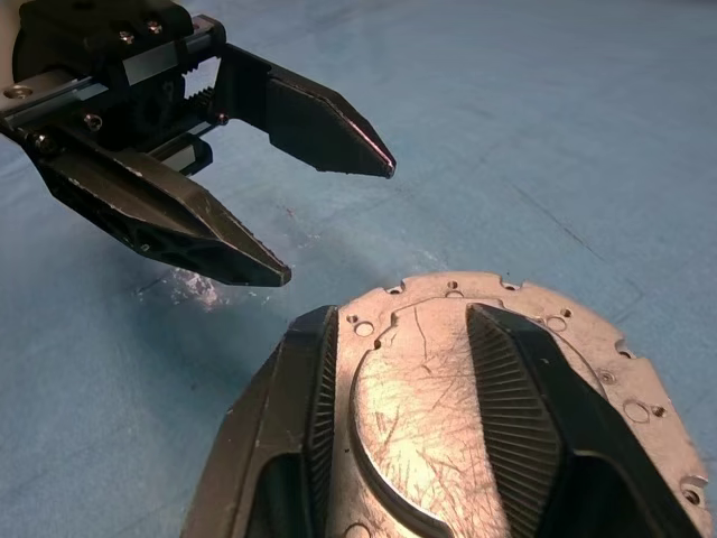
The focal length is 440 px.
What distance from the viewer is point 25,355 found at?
183mm

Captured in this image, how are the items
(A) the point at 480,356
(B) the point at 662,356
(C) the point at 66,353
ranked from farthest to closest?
1. (C) the point at 66,353
2. (B) the point at 662,356
3. (A) the point at 480,356

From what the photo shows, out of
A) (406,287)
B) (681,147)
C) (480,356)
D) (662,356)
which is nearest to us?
(480,356)

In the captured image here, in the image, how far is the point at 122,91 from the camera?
0.410ft

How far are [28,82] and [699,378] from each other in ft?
0.704

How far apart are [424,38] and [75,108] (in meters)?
0.335

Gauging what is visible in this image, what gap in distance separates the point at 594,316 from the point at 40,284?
0.778 feet

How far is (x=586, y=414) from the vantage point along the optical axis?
0.064 meters

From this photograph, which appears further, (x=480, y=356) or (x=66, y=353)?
(x=66, y=353)

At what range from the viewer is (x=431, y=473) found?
8.3cm

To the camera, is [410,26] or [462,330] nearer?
[462,330]

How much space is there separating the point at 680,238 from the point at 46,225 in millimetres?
318

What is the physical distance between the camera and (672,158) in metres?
0.219

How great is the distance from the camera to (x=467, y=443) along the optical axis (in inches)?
3.41

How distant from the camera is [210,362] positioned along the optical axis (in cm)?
16.8

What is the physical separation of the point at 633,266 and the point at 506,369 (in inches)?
5.07

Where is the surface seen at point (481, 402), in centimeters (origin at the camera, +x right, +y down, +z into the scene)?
(2.6, 2.7, 9.1)

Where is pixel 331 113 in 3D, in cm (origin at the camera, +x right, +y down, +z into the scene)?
(-0.7, -5.0, 14.3)

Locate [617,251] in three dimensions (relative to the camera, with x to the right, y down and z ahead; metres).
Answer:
(0.109, -0.008, 0.182)

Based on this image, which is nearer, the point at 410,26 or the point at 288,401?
the point at 288,401

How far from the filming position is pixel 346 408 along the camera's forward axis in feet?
0.322

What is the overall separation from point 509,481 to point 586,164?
7.77 inches

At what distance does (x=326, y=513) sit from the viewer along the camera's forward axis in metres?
0.079
